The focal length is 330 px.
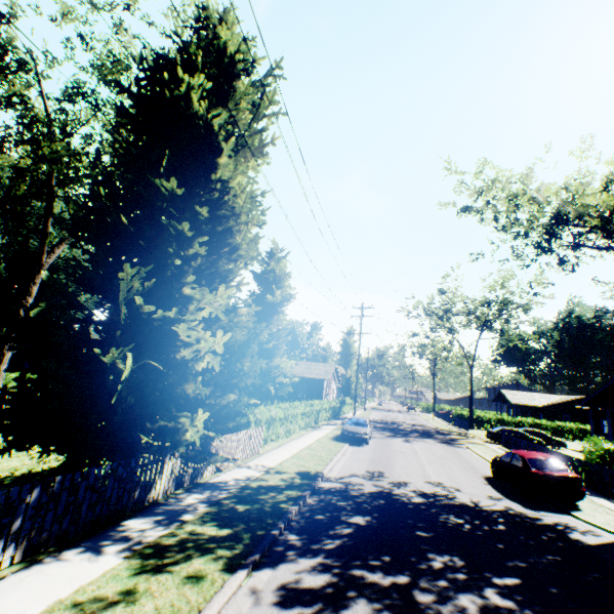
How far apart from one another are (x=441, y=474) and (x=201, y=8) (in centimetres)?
2138

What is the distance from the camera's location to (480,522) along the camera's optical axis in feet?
32.2

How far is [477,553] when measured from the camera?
7.76 metres

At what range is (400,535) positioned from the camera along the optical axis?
830cm

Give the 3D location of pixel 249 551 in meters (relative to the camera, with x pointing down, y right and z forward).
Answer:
(4.91, -1.15, 6.55)

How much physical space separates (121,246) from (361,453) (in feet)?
54.3

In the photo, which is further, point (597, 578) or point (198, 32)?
point (198, 32)

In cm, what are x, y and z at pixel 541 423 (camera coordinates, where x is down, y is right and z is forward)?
(1687, 3383, 4672)

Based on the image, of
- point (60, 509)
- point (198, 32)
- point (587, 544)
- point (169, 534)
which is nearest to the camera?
point (60, 509)

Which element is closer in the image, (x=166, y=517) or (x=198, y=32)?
(x=166, y=517)

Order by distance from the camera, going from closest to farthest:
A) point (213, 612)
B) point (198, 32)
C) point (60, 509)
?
point (213, 612)
point (60, 509)
point (198, 32)

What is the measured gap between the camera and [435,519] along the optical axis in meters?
9.70

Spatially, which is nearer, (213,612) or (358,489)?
(213,612)

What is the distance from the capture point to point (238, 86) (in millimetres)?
10864

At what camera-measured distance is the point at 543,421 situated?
154 feet

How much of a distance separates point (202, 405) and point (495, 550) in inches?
323

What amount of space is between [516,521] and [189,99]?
16010mm

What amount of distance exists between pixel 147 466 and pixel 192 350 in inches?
130

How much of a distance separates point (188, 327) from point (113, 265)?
2748 millimetres

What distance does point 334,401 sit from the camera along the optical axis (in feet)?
129

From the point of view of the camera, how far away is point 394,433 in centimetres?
3108

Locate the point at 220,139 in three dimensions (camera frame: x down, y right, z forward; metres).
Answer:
(-5.28, -2.73, 10.45)

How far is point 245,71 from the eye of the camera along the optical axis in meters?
11.1
